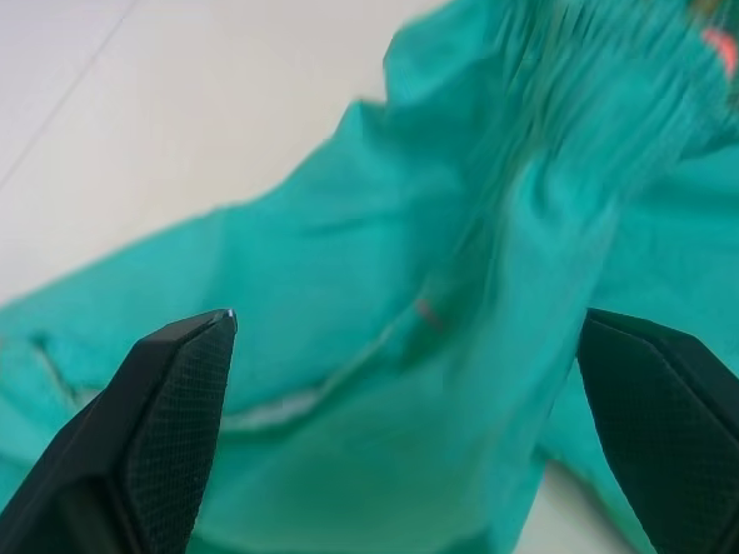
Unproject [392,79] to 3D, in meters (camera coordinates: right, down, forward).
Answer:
(0.010, -0.089, 0.223)

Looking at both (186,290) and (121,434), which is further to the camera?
(186,290)

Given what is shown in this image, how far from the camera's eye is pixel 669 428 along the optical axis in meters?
0.072

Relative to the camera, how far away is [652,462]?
76 mm

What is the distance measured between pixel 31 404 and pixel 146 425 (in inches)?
5.74

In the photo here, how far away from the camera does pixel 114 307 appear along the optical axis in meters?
0.189

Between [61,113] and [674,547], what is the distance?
1.039ft

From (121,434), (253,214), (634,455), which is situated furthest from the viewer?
(253,214)

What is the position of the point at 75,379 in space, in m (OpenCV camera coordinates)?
(-0.107, 0.037, 0.176)

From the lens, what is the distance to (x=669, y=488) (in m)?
0.072

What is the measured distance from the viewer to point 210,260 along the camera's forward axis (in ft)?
0.645

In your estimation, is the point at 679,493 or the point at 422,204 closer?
the point at 679,493

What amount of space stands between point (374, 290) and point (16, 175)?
0.631 ft

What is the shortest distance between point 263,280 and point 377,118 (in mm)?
89

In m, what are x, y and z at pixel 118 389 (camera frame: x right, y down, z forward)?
(-0.035, 0.016, 0.067)

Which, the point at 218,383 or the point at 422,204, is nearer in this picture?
the point at 218,383

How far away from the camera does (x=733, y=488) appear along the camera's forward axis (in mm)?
61

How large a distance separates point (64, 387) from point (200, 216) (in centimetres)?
9.0

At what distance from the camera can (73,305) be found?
0.190 metres

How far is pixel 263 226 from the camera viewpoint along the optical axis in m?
0.204

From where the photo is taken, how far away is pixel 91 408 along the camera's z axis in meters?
0.065

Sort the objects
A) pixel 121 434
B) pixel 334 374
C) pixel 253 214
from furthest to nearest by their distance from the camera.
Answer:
pixel 253 214 → pixel 334 374 → pixel 121 434

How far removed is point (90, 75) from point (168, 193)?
119mm
